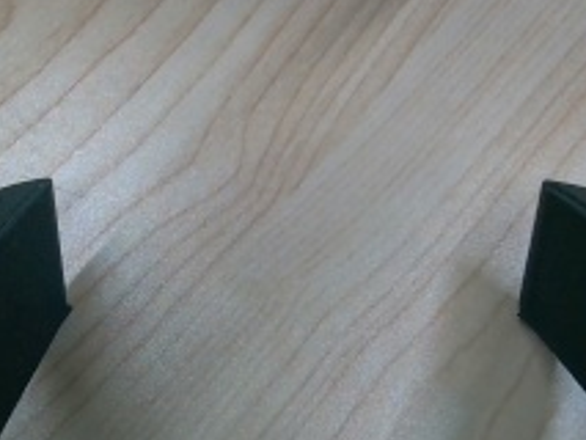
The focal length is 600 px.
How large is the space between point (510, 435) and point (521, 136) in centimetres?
5.7

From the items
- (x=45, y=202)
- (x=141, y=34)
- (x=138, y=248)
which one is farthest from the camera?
(x=141, y=34)

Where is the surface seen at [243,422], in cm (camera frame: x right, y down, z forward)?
(-0.8, 3.1, 9.3)

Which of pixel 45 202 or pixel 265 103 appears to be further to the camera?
pixel 265 103

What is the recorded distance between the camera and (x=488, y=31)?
0.429 ft

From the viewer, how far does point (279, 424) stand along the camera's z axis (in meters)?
0.093

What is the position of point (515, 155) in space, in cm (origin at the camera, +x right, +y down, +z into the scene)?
(4.2, -1.2, 11.8)

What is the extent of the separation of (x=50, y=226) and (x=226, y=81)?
0.052m

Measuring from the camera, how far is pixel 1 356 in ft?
0.229

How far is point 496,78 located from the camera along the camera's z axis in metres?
0.125

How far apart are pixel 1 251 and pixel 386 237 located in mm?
64

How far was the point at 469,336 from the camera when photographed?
10.2 cm

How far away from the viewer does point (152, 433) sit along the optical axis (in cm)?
9.1

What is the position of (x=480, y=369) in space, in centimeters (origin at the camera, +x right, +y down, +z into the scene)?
(3.0, 2.4, 9.9)

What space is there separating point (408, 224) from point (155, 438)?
5.7 centimetres

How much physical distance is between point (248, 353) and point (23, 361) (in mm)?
36

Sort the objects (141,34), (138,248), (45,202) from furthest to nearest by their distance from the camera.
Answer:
1. (141,34)
2. (138,248)
3. (45,202)

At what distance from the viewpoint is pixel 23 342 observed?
0.248ft

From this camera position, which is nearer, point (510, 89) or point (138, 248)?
point (138, 248)

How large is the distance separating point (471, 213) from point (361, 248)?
22 millimetres

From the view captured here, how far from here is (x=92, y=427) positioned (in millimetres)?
91

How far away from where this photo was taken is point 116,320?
0.098 m

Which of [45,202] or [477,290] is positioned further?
[477,290]
